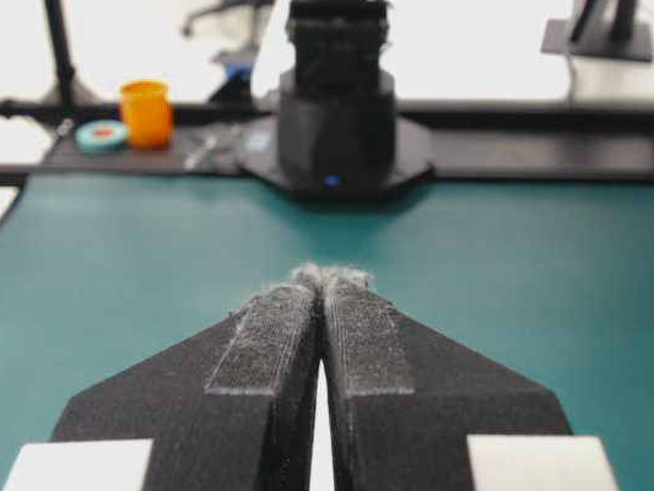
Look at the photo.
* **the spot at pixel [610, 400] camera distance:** 21.5 inches
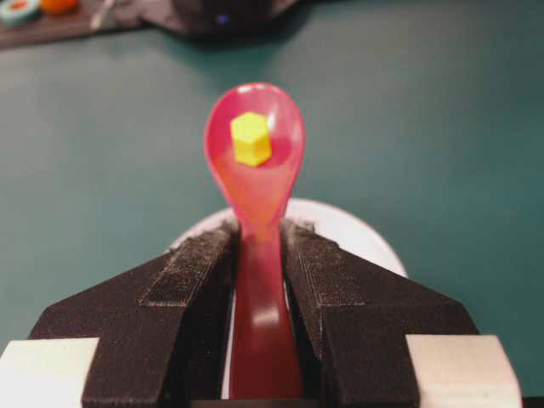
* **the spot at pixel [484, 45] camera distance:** 22.0 inches
